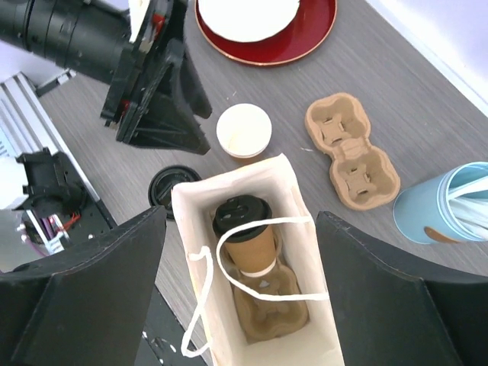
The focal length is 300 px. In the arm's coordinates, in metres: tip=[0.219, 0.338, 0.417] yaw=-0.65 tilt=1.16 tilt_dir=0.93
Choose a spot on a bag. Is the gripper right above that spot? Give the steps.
Bag: at (268, 179)
Where the gripper would land: (248, 251)
Error right in the picture: about 0.026 m
Error up in the picture: about 0.079 m
Picture right, in the arm's axes = (cos(yaw), sin(yaw)) = (cos(-0.65), sin(-0.65)) = (0.796, -0.605)
Picture up, in the arm's axes = (-sin(yaw), cos(yaw)) = (0.605, 0.796)
Move = error right * picture right + error up * picture up = 0.026 * (0.796, -0.605) + 0.079 * (0.605, 0.796) = (0.068, 0.047) m
Goal = tip + move = (0.219, 0.338) + (0.068, 0.047) = (0.287, 0.385) m
Length of the move = sqrt(0.068^2 + 0.047^2) = 0.083 m
Lined up (within 0.02 m)? 0.083 >= 0.02, so no
